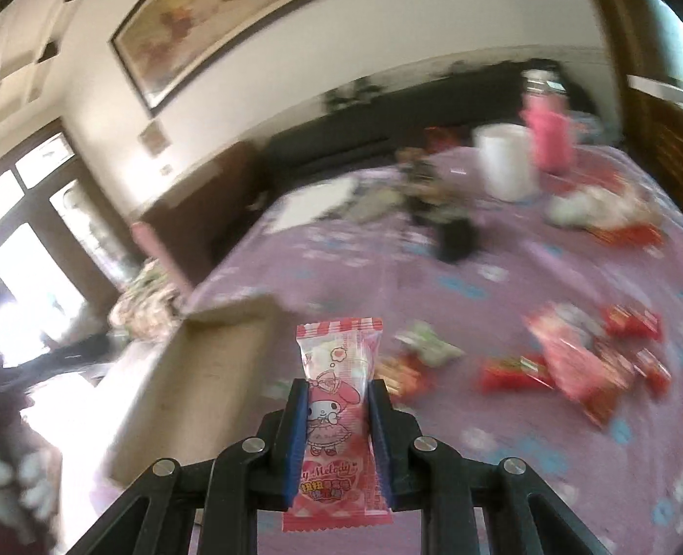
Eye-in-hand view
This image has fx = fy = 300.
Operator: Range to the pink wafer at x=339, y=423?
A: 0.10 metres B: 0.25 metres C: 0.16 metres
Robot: A: 0.10 metres
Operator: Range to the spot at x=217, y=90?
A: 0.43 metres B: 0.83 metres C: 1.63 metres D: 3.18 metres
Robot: C: 1.63 metres
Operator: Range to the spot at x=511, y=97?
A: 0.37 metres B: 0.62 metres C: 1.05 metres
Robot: C: 1.05 metres
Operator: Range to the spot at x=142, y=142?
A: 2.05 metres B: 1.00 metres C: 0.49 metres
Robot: A: 2.05 metres
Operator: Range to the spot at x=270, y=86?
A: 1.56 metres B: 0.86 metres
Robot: A: 1.56 metres
